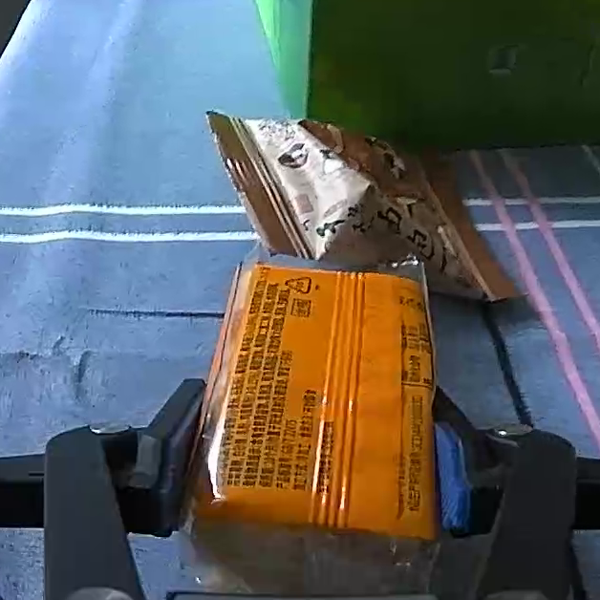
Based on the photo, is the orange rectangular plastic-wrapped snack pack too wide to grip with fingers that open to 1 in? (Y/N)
Y

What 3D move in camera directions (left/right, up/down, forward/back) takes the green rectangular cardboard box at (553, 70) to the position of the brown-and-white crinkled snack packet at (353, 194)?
left by 3.2 in, down by 2.0 in and back by 2.8 in

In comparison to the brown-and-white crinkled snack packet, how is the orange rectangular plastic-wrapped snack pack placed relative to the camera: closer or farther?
closer

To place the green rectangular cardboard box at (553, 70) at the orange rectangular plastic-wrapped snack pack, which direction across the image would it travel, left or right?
left

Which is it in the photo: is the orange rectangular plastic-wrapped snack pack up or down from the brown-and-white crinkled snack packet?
down

